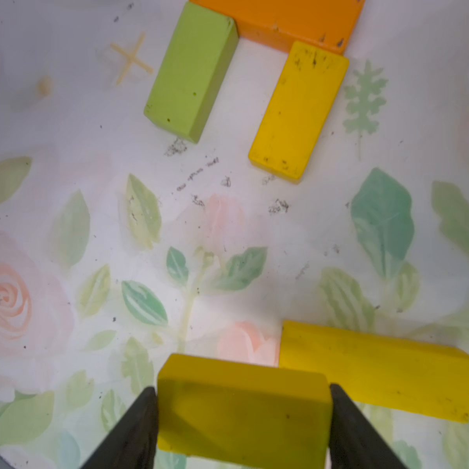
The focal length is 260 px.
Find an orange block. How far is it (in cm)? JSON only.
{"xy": [275, 23], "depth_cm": 13.1}
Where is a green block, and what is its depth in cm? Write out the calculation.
Pixel: (204, 36)
Endpoints: (163, 60), (221, 83)
Span in the image = √((221 − 163)² + (83 − 60)²) = 62 px
Actual span ≈ 3.2 cm
Depth = focal length × actual span ÷ span in the image = 260 × 3.2 ÷ 62 = 13.4 cm
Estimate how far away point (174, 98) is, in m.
0.14
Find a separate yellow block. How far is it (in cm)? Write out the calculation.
Pixel: (314, 72)
Endpoints: (270, 100), (324, 121)
Span in the image = √((324 − 270)² + (121 − 100)²) = 58 px
Actual span ≈ 2.9 cm
Depth = focal length × actual span ÷ span in the image = 260 × 2.9 ÷ 58 = 13.0 cm
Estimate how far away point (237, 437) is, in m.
0.09
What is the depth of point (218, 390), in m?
0.09
